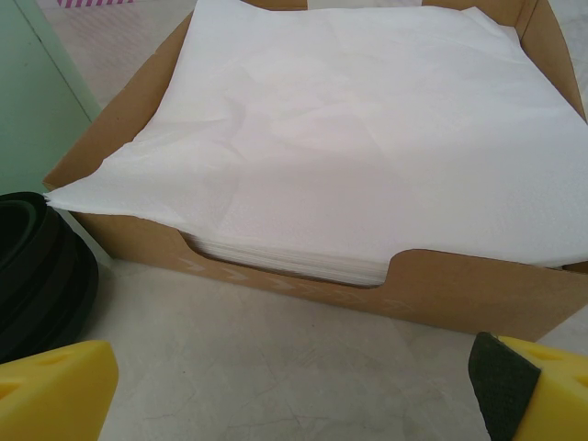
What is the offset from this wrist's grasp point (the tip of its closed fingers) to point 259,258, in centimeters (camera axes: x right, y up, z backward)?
(-1.3, 2.1, -4.8)

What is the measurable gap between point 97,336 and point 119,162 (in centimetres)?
8.1

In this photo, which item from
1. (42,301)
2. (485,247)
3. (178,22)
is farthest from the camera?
(178,22)

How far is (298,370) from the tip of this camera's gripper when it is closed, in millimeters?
62

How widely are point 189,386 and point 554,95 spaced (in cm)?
19.8

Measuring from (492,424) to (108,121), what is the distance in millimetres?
192

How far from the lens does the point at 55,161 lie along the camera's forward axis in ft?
0.686

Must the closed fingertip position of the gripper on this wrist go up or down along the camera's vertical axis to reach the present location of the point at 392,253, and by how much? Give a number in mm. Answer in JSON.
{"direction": "up", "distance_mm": 24}

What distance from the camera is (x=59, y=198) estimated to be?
0.129m

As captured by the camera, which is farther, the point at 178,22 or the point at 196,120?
the point at 178,22

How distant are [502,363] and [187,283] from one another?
0.139 meters

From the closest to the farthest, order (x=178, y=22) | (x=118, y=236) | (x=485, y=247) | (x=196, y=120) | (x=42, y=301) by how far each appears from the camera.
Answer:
1. (x=485, y=247)
2. (x=42, y=301)
3. (x=118, y=236)
4. (x=196, y=120)
5. (x=178, y=22)

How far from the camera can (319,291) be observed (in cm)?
15.3

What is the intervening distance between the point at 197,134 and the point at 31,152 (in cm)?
9.9

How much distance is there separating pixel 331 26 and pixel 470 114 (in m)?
0.127

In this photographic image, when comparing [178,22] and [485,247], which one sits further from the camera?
[178,22]

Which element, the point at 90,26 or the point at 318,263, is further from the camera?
the point at 90,26

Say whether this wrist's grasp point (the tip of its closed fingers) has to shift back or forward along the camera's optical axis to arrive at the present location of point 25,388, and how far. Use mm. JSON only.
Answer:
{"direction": "back", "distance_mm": 27}

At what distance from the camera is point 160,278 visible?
0.595 feet

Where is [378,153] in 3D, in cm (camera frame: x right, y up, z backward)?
(3.7, 2.9, -15.2)

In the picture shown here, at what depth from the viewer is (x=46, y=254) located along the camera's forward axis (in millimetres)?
138

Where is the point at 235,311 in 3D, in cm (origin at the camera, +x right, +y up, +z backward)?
(-2.5, -4.2, -16.7)

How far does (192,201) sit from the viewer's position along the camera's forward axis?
0.138 m

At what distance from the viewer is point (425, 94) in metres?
0.174

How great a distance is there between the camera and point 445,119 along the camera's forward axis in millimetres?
157

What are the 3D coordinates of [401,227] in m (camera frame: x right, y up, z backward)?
(0.040, -0.002, -0.128)

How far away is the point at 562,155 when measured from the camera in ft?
0.415
